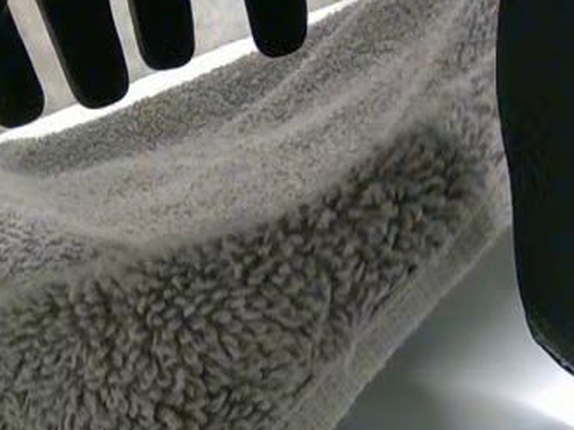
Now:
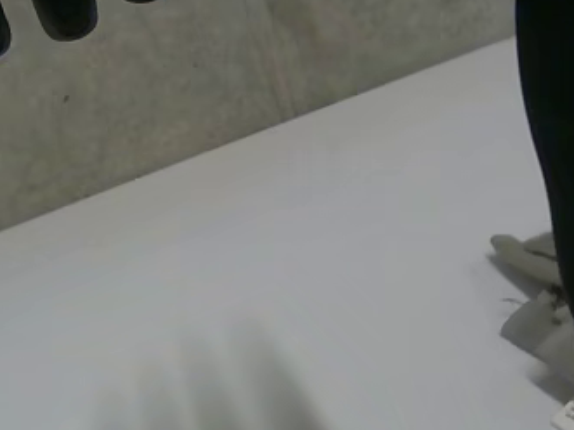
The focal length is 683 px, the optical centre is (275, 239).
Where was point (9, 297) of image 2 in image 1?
out of view
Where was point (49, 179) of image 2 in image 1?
out of view
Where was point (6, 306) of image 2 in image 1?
out of view
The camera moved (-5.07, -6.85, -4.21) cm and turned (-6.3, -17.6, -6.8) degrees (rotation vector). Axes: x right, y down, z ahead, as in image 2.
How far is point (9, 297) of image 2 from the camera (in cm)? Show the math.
Same point in image 1: out of view, so can't triangulate
Estimated depth ~ 52.7 cm
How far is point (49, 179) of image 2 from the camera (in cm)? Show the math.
Same point in image 1: out of view, so can't triangulate
Estimated depth ~ 68.4 cm
